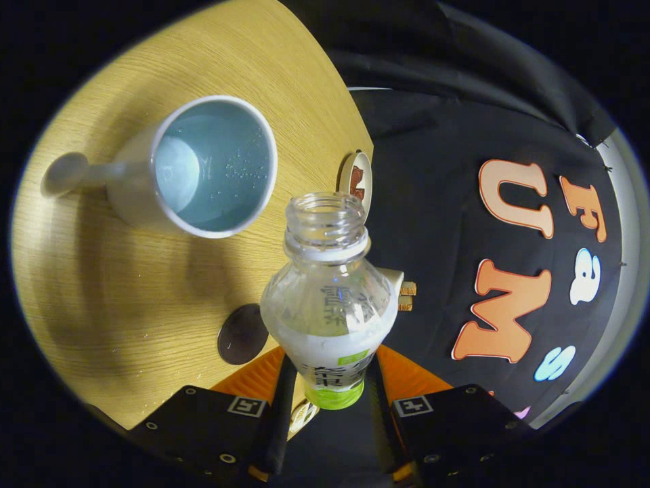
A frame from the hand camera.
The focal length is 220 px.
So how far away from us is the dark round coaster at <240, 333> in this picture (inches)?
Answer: approximately 8.7 inches
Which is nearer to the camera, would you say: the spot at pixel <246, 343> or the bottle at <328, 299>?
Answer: the bottle at <328, 299>
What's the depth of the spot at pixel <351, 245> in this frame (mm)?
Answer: approximately 73 millimetres
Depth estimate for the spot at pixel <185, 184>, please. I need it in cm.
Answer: approximately 12.1 centimetres
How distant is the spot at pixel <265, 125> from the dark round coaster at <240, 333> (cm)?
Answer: approximately 23.3 centimetres
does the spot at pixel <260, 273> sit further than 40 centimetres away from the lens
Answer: no
